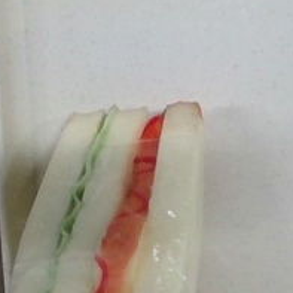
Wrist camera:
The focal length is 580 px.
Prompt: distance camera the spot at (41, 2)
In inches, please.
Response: About 8.1 in

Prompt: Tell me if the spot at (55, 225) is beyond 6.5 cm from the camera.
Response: Yes

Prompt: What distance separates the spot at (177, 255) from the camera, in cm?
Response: About 15.6 cm

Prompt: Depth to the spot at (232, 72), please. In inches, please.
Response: About 8.1 in

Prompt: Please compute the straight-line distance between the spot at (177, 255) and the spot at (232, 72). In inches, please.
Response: About 3.0 in

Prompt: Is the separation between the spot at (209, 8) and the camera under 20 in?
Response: Yes

